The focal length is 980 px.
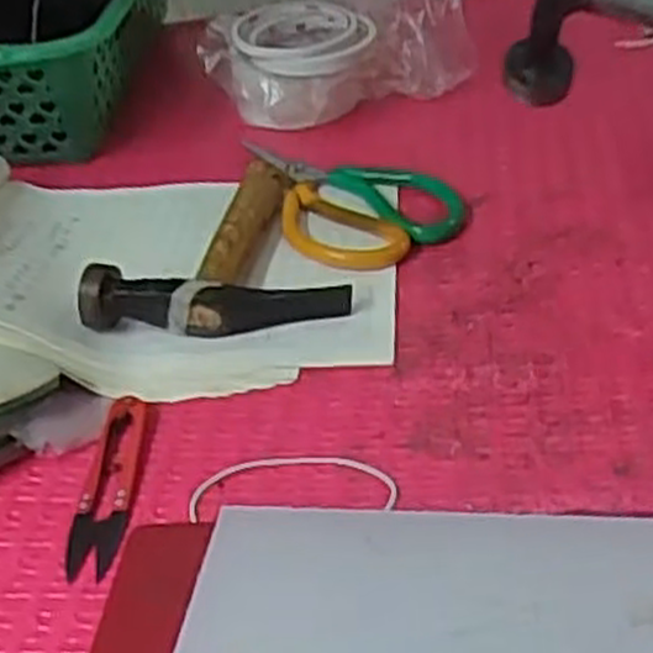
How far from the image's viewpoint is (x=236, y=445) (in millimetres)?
449

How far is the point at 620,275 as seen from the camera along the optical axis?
50.7cm

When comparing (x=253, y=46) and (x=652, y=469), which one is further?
(x=253, y=46)

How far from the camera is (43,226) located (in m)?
0.617

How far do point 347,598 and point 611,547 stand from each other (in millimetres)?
89

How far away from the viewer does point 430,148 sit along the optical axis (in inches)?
29.71

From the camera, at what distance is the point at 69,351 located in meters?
0.498

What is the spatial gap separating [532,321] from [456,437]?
0.306ft

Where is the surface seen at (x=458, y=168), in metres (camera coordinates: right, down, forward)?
(0.102, -0.121, 0.764)

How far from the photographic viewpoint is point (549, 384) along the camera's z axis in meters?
0.451

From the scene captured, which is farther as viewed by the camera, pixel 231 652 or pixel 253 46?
pixel 253 46

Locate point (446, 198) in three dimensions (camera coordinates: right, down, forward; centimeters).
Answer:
(7.4, -7.9, 61.0)

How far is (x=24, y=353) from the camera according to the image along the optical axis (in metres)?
0.478

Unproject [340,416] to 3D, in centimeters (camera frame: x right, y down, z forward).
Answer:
(0.6, 4.2, 45.3)

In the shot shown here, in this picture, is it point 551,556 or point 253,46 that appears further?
point 253,46

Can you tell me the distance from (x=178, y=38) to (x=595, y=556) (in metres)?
0.761

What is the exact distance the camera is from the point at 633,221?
54.5 centimetres

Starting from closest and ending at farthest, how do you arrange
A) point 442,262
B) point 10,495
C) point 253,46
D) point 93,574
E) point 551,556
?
point 551,556, point 93,574, point 10,495, point 442,262, point 253,46

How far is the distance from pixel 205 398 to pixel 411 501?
12.6cm

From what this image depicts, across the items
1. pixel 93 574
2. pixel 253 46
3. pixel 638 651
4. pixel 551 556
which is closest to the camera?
pixel 638 651

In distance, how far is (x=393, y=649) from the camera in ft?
0.976

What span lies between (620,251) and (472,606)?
275mm

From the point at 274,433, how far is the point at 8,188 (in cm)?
30.2
